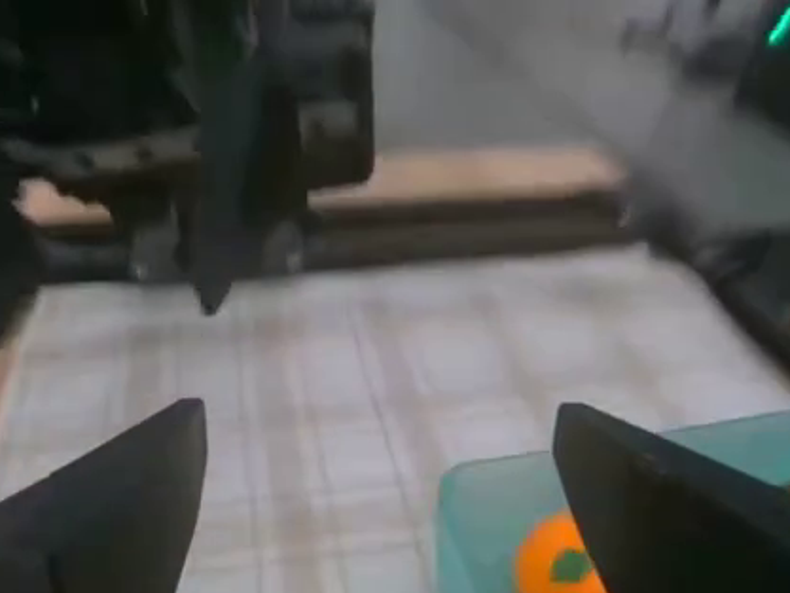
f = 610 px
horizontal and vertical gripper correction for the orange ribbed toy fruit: Right by 85 mm and down by 124 mm.
